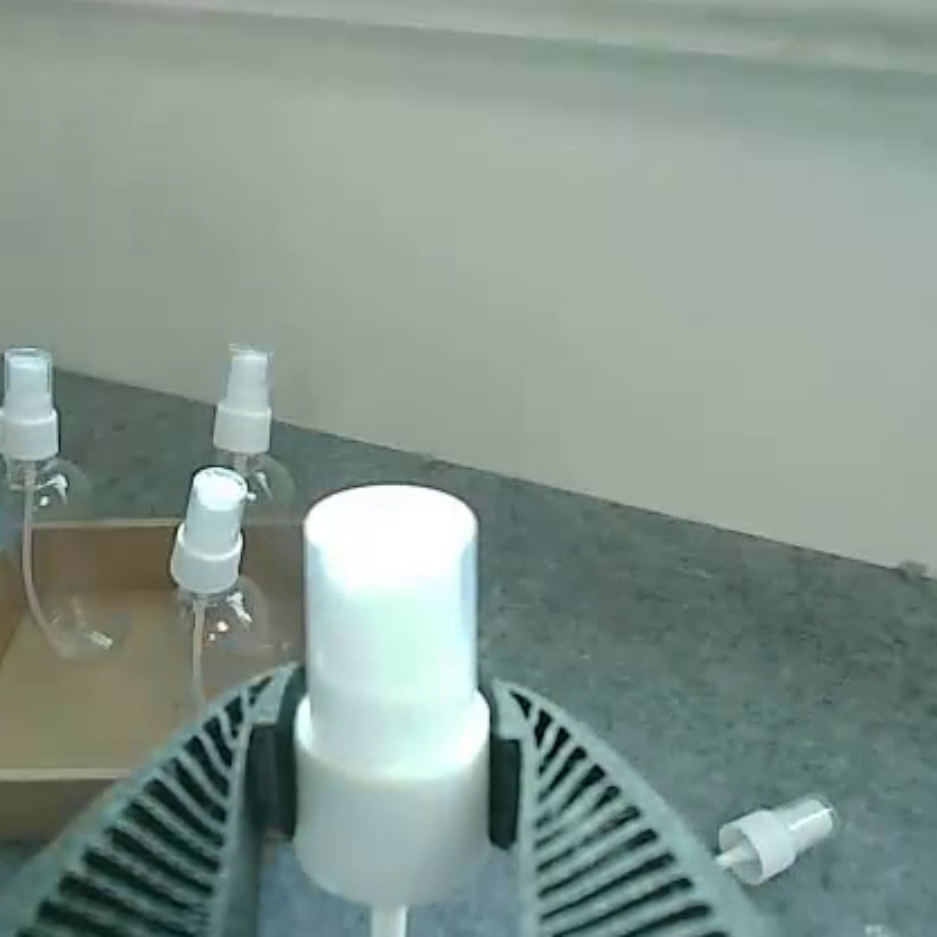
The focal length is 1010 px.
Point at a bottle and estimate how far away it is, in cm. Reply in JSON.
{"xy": [46, 488], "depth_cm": 41.6}
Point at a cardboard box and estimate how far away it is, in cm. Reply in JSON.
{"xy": [16, 735], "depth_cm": 42.6}
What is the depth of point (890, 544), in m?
0.491
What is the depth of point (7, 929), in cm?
8.2
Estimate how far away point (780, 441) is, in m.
0.483
